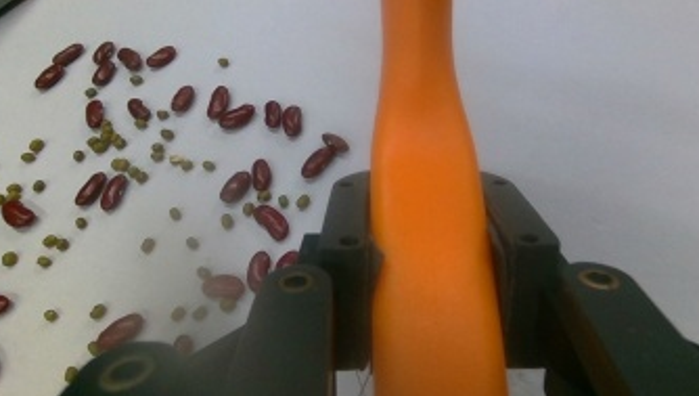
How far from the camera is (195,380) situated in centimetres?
6.3

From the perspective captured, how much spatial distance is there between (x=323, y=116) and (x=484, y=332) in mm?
140

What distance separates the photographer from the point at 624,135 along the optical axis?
6.74 inches

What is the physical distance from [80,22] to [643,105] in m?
0.284

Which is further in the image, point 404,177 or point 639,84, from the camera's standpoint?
point 639,84

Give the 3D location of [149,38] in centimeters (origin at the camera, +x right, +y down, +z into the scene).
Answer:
(-10.3, -8.3, 23.9)

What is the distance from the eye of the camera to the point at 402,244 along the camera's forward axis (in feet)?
0.269

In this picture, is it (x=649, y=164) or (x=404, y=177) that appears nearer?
(x=404, y=177)

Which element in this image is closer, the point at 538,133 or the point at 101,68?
the point at 538,133

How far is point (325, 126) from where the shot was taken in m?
0.195

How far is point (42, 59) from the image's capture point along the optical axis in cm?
24.4

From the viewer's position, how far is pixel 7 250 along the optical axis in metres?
0.191

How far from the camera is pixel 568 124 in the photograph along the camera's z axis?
0.581ft

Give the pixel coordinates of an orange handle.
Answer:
(423, 141)

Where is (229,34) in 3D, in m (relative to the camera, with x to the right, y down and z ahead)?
(-0.061, -0.083, 0.231)

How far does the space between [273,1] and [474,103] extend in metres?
0.123

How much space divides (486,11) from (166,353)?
0.206 meters

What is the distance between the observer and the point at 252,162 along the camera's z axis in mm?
192
